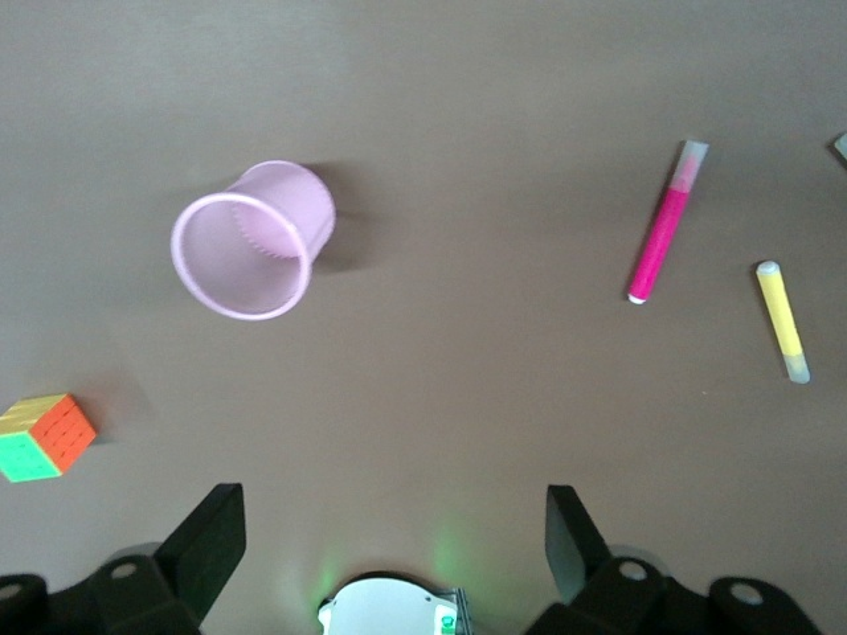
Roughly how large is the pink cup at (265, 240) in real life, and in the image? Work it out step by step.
Physical size ≈ 12.4 cm
Edges: (188, 288), (332, 201)
Size in the image = sqrt((332 - 188)^2 + (288 - 201)^2) = 168 px
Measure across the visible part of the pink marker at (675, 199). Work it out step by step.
Physical size ≈ 13.1 cm
Edges: (635, 303), (698, 141)
Size in the image = sqrt((698 - 635)^2 + (303 - 141)^2) = 174 px
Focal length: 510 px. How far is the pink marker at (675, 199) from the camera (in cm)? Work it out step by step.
Distance = focal length * physical size / size in the image = 510 * 13.1 / 174 = 38.4 cm
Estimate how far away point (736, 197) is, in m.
0.391
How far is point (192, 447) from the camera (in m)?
0.560
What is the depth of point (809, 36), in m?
0.336
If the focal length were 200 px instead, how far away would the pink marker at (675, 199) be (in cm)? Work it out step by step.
Distance = focal length * physical size / size in the image = 200 * 13.1 / 174 = 15.1 cm
